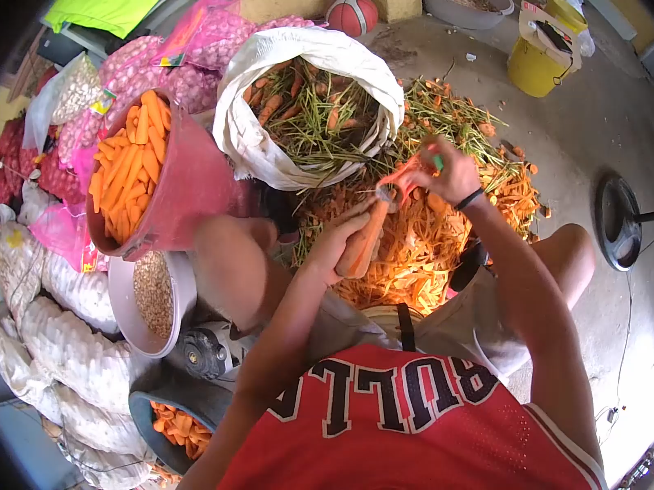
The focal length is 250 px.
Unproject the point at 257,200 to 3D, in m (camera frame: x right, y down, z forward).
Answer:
(-0.254, -0.162, 0.890)

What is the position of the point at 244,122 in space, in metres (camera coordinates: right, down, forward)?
(-0.220, -0.321, 0.581)

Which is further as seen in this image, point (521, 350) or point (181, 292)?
point (181, 292)

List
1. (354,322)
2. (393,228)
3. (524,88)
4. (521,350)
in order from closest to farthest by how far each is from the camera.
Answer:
(521,350) → (354,322) → (393,228) → (524,88)

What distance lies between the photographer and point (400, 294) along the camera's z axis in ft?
2.193

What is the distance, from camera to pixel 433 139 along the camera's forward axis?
336 mm

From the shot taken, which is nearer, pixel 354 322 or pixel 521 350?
pixel 521 350

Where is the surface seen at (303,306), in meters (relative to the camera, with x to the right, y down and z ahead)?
(-0.035, 0.091, 0.367)

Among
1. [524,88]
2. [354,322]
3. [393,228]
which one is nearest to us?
[354,322]

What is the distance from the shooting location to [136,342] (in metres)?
0.885

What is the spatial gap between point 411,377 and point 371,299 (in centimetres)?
42.7

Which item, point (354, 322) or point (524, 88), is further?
point (524, 88)

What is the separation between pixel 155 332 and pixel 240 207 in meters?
0.821

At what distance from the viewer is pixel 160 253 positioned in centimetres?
101.3

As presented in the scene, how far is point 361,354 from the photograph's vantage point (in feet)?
1.095

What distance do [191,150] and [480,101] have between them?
109.8 cm

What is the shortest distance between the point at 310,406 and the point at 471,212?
0.351 metres

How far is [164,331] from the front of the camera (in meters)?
0.977

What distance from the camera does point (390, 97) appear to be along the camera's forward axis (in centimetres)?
51.9

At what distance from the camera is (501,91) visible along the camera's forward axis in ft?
2.629

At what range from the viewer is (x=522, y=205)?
719 millimetres

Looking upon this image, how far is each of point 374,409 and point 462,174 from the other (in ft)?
1.116

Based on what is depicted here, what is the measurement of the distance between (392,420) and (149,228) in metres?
0.559
